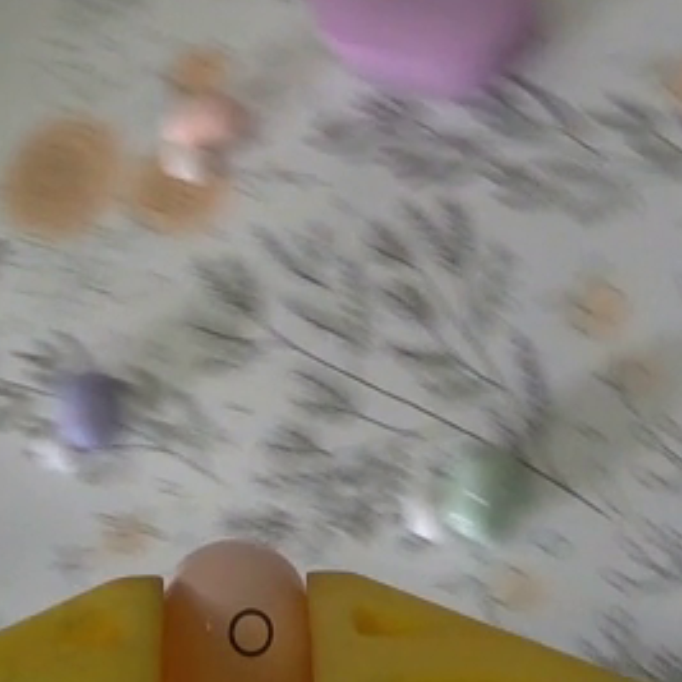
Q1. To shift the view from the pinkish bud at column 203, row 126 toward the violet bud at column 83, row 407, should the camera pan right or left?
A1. left

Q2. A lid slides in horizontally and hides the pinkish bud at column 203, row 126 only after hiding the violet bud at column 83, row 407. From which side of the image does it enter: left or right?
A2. left

